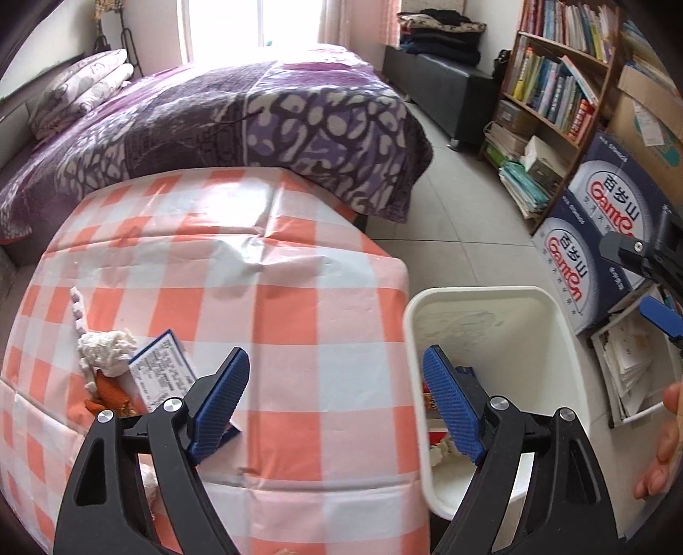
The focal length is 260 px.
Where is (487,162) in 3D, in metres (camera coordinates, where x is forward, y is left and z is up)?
(0.963, -0.685, 0.544)

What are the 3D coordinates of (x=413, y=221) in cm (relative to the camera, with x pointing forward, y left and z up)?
(68.7, -21.1, 16.8)

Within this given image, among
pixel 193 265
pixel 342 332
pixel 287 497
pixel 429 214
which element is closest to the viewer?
pixel 287 497

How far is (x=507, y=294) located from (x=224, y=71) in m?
0.807

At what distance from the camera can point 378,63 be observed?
1.659m

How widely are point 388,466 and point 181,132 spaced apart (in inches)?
20.94

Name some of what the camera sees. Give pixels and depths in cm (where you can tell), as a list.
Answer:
- blue-white box (162,375): 16.7 cm
- white tissue wad (107,346)
- purple cover (256,115): 35.0 cm
- checked table (265,298): 22.8 cm

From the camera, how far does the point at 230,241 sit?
0.258 metres

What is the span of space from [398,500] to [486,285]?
0.569m

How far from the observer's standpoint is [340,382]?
19.4 cm

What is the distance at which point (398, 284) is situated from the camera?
10.05 inches

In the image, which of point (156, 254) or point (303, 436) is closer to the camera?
point (303, 436)

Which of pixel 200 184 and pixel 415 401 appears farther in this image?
pixel 200 184

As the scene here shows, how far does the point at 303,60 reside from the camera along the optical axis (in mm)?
577

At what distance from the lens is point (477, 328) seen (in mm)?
313

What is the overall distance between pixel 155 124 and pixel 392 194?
46.4 centimetres

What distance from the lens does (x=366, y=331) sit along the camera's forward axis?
0.220 m

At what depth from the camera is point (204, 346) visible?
202 mm
